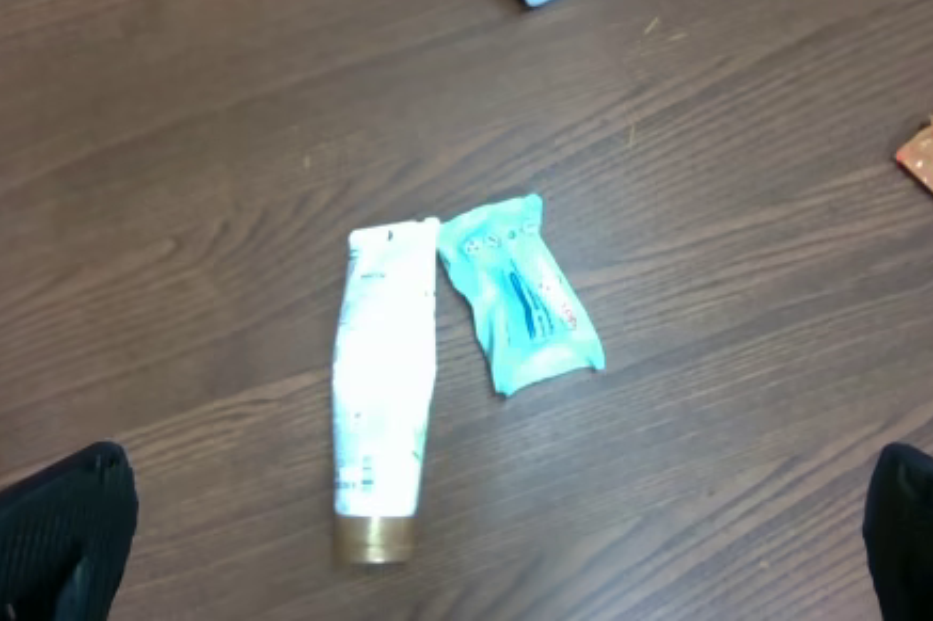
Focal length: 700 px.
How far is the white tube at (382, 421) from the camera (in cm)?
44.5
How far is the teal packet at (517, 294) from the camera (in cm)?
47.6
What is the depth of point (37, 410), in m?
0.467
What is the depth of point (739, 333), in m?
0.479
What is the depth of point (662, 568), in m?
0.438
